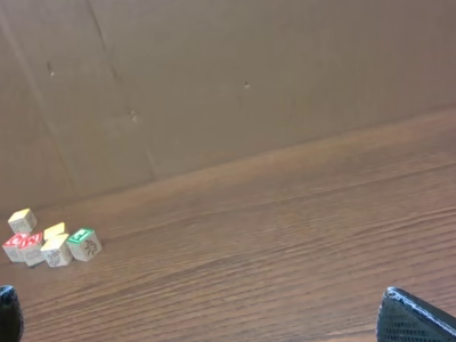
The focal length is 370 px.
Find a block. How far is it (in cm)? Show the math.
Location: (84, 246)
Edge pixels: (75, 232), (93, 256)
Apparent size = √((93 − 75)² + (256 − 232)²) = 30 px
Physical size ≈ 3.9 cm
Depth = focal length × physical size / apparent size = 370 × 3.9 / 30 = 48.1 cm
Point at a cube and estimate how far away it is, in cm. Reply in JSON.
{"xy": [22, 222], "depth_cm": 60.7}
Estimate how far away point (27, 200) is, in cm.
70.3
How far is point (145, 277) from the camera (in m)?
0.424
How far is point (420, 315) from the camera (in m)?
0.078
